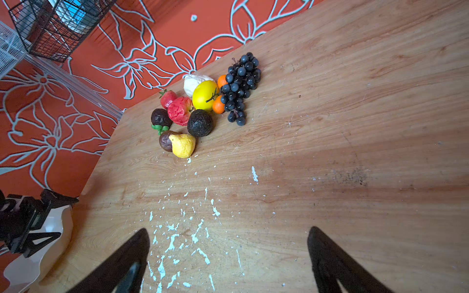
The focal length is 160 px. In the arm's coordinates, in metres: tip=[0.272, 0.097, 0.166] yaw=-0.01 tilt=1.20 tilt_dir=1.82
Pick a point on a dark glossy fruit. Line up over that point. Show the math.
Dark glossy fruit: at (232, 116)
Spot straight below the gripper: (297, 255)
Error right in the image ~ -0.067 m
Error up in the image ~ 0.231 m
Image right, in the arm's axes = (cos(yaw), sin(yaw)) = (cos(-0.01), sin(-0.01)) = (1.000, -0.010)
Image up, in the arm's axes = (-sin(yaw), cos(yaw)) = (0.010, 1.000)
Move = error right * image right + error up * image up = -0.067 * (1.000, -0.010) + 0.231 * (0.010, 1.000) = (-0.065, 0.232) m
Goal = tip + move = (0.272, 0.097) + (-0.065, 0.232) = (0.207, 0.329) m
Length of the move = sqrt((-0.065)**2 + 0.232**2) = 0.241 m
Lined up before the move (within 0.02 m)? 0.241 >= 0.02, so no
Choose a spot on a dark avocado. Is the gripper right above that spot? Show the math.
Dark avocado: at (201, 121)
Spot straight below the gripper: (297, 255)
Error right in the image ~ -0.131 m
Error up in the image ~ 0.233 m
Image right, in the arm's axes = (cos(yaw), sin(yaw)) = (cos(-0.01), sin(-0.01)) = (1.000, -0.010)
Image up, in the arm's axes = (-sin(yaw), cos(yaw)) = (0.010, 1.000)
Move = error right * image right + error up * image up = -0.131 * (1.000, -0.010) + 0.233 * (0.010, 1.000) = (-0.129, 0.234) m
Goal = tip + move = (0.272, 0.097) + (-0.129, 0.234) = (0.143, 0.331) m
Length of the move = sqrt((-0.129)**2 + 0.234**2) = 0.267 m
Lined up (within 0.02 m)? 0.267 >= 0.02, so no
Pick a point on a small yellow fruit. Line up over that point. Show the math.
Small yellow fruit: at (183, 141)
Spot straight below the gripper: (297, 255)
Error right in the image ~ -0.186 m
Error up in the image ~ 0.207 m
Image right, in the arm's axes = (cos(yaw), sin(yaw)) = (cos(-0.01), sin(-0.01)) = (1.000, -0.010)
Image up, in the arm's axes = (-sin(yaw), cos(yaw)) = (0.010, 1.000)
Move = error right * image right + error up * image up = -0.186 * (1.000, -0.010) + 0.207 * (0.010, 1.000) = (-0.184, 0.209) m
Goal = tip + move = (0.272, 0.097) + (-0.184, 0.209) = (0.088, 0.306) m
Length of the move = sqrt((-0.184)**2 + 0.209**2) = 0.278 m
Lined up before the move (within 0.02 m)? 0.278 >= 0.02, so no
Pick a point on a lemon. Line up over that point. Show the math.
Lemon: at (206, 94)
Spot straight below the gripper: (297, 255)
Error right in the image ~ -0.123 m
Error up in the image ~ 0.313 m
Image right, in the arm's axes = (cos(yaw), sin(yaw)) = (cos(-0.01), sin(-0.01)) = (1.000, -0.010)
Image up, in the arm's axes = (-sin(yaw), cos(yaw)) = (0.010, 1.000)
Move = error right * image right + error up * image up = -0.123 * (1.000, -0.010) + 0.313 * (0.010, 1.000) = (-0.120, 0.314) m
Goal = tip + move = (0.272, 0.097) + (-0.120, 0.314) = (0.152, 0.411) m
Length of the move = sqrt((-0.120)**2 + 0.314**2) = 0.336 m
Lined up before the move (within 0.02 m)? 0.336 >= 0.02, so no
